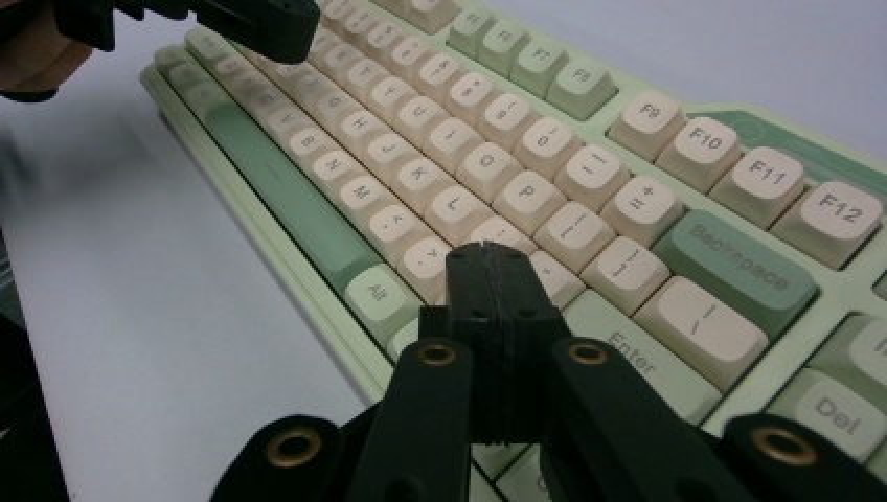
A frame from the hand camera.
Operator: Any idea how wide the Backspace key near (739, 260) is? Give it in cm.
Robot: 1.8 cm.
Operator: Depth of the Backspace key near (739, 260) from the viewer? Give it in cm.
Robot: 11.7 cm.
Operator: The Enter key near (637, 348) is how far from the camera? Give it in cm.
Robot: 11.4 cm.
